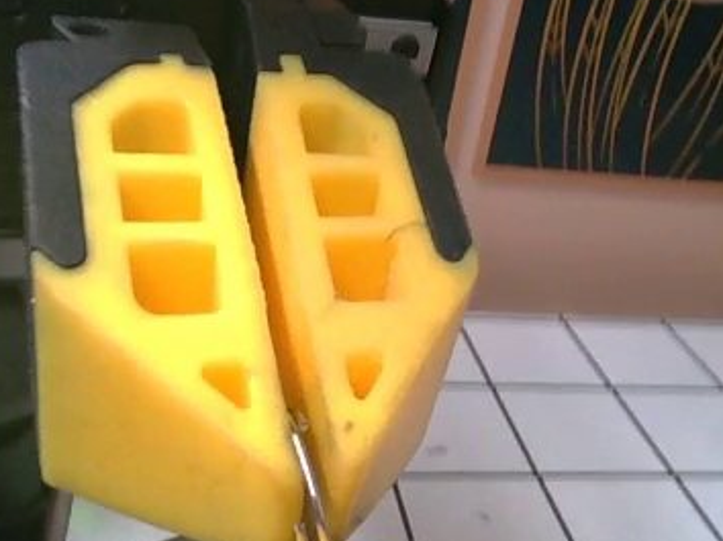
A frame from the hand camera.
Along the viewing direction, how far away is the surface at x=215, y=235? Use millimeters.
95 millimeters
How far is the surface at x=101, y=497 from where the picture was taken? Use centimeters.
9.6 centimeters
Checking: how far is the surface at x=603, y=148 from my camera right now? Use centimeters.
75.6 centimeters
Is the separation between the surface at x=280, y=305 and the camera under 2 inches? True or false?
false
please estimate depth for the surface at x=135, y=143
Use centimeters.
10.5 centimeters
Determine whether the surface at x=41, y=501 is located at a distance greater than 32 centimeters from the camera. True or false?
true
